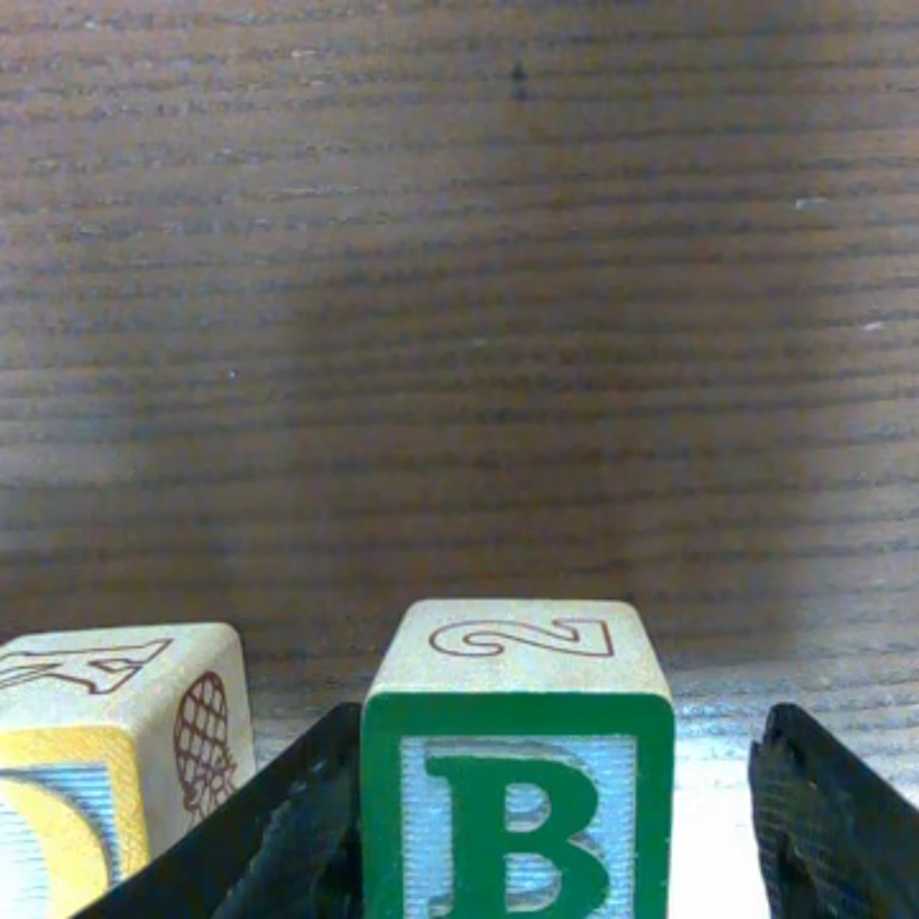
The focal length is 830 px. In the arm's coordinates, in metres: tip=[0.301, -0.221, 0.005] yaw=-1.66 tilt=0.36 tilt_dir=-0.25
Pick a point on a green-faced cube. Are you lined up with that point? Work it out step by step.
Green-faced cube: pixel (519, 723)
Where the gripper would land: (548, 753)
Gap right in the image ~ -0.003 m
Gap up in the image ~ 0.013 m
Image right, in the arm's axes = (cos(yaw), sin(yaw)) = (cos(-1.66), sin(-1.66)) = (-0.089, -0.996)
Image up, in the arm's axes = (-sin(yaw), cos(yaw)) = (0.996, -0.089)
Move = gap right * image right + gap up * image up = -0.003 * (-0.089, -0.996) + 0.013 * (0.996, -0.089) = (0.013, 0.002) m
New position = tip + move = (0.301, -0.221) + (0.013, 0.002) = (0.314, -0.219) m
Distance to move = sqrt(0.013**2 + 0.002**2) = 0.013 m
Lined up (within 0.02 m)? 0.013 < 0.02, so yes
